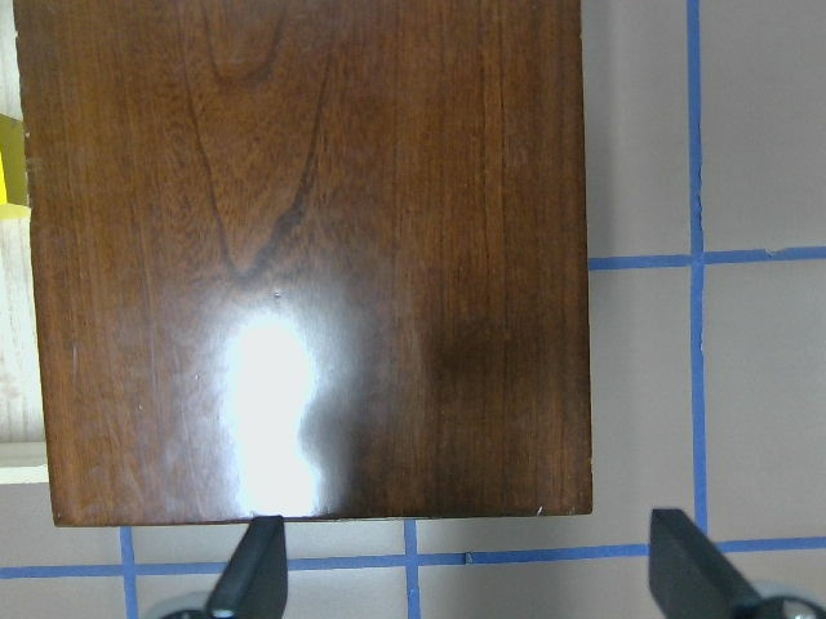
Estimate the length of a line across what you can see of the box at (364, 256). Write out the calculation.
Real size ~ 26.2 cm
Edges: (32, 264), (587, 251)
Size in the image = sqrt((587 - 32)**2 + (264 - 251)**2) = 555 px
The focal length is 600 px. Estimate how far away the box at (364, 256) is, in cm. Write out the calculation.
Distance from the camera = focal length * real size / size in the image = 600 * 26.2 / 555 = 28.3 cm
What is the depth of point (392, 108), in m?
0.275
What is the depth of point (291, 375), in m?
0.284
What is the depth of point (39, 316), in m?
0.285
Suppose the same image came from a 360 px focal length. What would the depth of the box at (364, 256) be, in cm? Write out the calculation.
Distance from the camera = focal length * real size / size in the image = 360 * 26.2 / 555 = 17.0 cm
